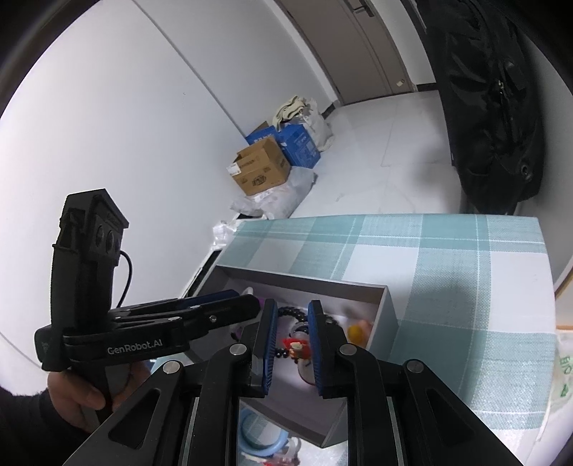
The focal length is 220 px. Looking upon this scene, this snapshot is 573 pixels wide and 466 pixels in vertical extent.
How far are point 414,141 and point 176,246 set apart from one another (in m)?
1.390

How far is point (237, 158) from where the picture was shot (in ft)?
3.778

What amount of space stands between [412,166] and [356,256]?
3.026 ft

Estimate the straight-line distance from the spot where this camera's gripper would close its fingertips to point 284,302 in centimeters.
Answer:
8.3

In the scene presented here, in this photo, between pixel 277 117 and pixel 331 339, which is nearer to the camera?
pixel 331 339

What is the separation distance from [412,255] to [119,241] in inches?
10.62

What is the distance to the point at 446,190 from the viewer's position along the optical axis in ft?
2.293

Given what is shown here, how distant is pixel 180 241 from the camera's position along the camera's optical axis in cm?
100.2

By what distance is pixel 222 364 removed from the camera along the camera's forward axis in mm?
66

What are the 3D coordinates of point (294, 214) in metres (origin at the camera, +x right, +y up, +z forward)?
(0.013, 0.171, 1.097)

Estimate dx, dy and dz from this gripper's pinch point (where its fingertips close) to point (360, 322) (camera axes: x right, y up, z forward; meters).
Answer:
(0.050, -0.018, 0.024)

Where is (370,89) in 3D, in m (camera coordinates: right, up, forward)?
(0.794, 1.616, 1.717)

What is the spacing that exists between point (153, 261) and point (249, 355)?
104.5 centimetres

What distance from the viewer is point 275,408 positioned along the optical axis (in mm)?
149

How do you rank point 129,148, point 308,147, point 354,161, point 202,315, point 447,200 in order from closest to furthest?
point 202,315
point 447,200
point 129,148
point 354,161
point 308,147

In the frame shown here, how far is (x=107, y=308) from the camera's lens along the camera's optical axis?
122 mm

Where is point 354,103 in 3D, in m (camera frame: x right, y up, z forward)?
(0.664, 1.549, 1.920)

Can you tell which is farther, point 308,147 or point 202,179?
point 308,147

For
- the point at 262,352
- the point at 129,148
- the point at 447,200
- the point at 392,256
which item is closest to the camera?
the point at 262,352

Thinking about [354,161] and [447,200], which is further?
[354,161]

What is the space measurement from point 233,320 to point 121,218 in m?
0.134

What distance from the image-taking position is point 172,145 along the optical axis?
0.898 metres

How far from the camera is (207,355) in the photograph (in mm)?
201

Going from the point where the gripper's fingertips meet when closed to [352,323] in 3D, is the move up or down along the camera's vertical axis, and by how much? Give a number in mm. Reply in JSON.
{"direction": "down", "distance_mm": 23}

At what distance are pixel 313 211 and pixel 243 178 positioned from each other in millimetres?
414

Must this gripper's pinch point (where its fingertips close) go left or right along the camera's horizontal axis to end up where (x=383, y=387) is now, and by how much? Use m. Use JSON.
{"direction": "right", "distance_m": 0.027}

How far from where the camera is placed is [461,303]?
0.131 m
